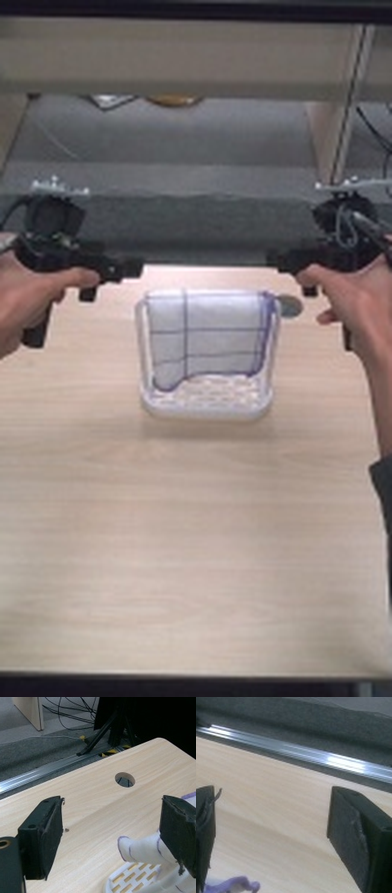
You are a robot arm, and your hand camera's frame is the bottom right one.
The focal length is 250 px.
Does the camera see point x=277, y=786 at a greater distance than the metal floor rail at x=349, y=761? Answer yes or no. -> no
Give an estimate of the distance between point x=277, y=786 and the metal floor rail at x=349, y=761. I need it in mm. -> about 931 millimeters
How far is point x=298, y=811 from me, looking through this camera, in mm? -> about 359 millimeters
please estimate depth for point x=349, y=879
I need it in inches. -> about 12.1 inches
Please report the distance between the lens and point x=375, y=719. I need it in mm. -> about 1449 millimeters
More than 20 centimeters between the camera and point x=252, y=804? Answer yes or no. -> yes
